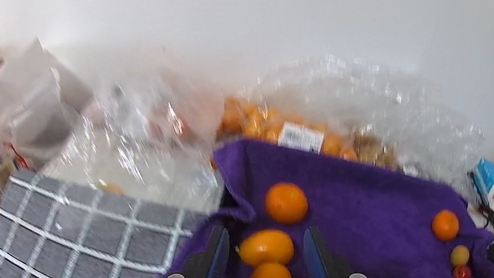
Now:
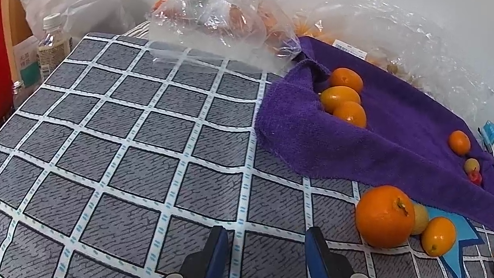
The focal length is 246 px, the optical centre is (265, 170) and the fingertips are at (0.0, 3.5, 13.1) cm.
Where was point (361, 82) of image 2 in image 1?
[304, 201]
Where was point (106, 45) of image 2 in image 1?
[28, 194]
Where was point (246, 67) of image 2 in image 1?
[159, 210]
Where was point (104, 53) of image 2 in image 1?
[26, 205]
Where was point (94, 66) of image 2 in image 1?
[19, 223]
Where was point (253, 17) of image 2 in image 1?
[170, 132]
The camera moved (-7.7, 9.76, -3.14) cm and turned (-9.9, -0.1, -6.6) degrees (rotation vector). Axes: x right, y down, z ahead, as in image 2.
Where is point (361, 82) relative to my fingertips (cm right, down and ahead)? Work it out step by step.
Match in image 1: (304, 201)
Lens distortion: too large to triangulate
Estimated depth: about 25.9 cm
Right of the camera: about 11.2 cm
Down from the camera: about -10.3 cm
From the fingertips = (right, down, depth) - fingertips = (11.2, -10.3, 25.9) - (0.0, 3.5, 13.1) = (11.2, -13.8, 12.8) cm
Between the fingers? no
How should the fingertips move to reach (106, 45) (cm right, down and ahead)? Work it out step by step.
Match in image 1: (28, 194)
Lens distortion: too large to triangulate
Estimated depth: about 19.0 cm
Right of the camera: about -16.5 cm
Down from the camera: about -12.9 cm
From the fingertips = (right, down, depth) - fingertips = (-16.5, -12.9, 19.0) - (0.0, 3.5, 13.1) = (-16.5, -16.4, 5.9) cm
Between the fingers? no
